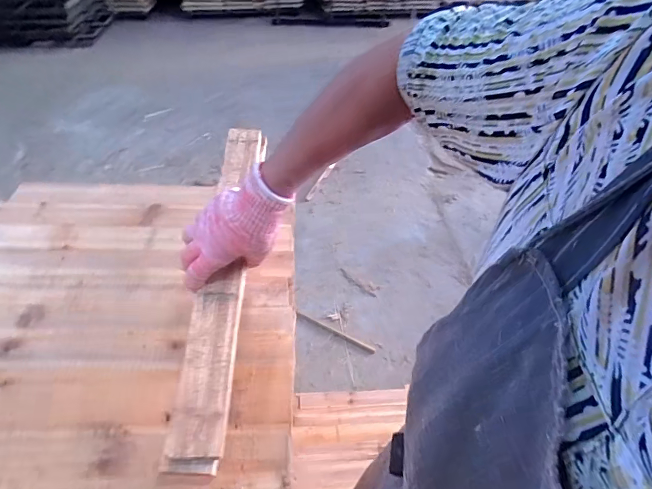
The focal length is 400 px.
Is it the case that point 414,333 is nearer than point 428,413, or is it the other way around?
point 428,413

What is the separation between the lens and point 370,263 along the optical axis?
6.935 feet

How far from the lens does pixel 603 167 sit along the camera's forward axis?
0.615 ft

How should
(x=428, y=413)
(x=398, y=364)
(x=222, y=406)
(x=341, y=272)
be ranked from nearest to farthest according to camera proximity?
1. (x=428, y=413)
2. (x=222, y=406)
3. (x=398, y=364)
4. (x=341, y=272)

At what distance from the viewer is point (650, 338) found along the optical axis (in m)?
0.146

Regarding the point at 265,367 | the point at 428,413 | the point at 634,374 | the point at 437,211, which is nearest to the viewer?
the point at 634,374

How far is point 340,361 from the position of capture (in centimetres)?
174.3

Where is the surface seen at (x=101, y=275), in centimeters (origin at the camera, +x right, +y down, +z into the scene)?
(-32.4, 4.4, 56.9)

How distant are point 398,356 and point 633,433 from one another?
5.480ft

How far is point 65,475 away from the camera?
0.397 metres

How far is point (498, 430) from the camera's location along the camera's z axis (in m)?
0.210

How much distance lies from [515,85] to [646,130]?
10.2 centimetres

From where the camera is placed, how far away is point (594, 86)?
0.201m

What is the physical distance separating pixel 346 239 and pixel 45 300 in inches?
69.93

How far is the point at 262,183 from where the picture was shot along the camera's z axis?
16.96 inches

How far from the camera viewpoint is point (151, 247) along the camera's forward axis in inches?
23.92

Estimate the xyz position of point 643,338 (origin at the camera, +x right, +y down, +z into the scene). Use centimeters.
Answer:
(11.1, 3.3, 14.7)

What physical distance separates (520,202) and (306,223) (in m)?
1.980

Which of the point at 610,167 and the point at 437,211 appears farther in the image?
the point at 437,211

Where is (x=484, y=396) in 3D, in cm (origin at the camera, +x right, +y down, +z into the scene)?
(8.2, 7.9, 21.5)

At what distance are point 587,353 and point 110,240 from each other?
0.636m

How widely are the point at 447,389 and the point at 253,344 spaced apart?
0.326 m

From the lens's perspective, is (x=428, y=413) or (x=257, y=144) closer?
(x=428, y=413)
